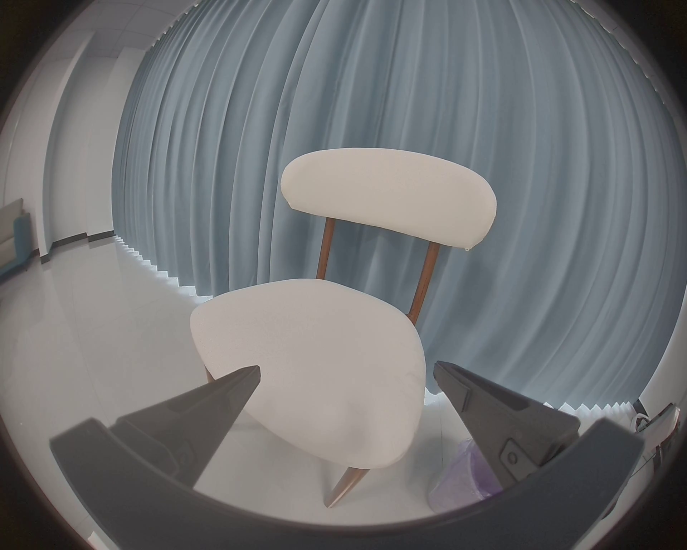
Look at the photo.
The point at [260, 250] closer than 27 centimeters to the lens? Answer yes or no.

no

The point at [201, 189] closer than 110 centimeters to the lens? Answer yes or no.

yes

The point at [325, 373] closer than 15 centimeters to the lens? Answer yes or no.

no

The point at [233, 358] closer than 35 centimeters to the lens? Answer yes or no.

yes

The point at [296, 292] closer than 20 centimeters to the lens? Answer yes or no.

no

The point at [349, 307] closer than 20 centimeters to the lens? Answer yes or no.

no

